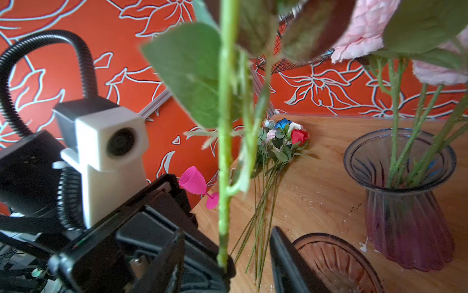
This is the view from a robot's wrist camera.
1. In this picture, how far from the camera is the vase at <408, 232>, in cm?
24 centimeters
2. Is the target, the vase at <408, 232>, left or right of where the fingers are?
right
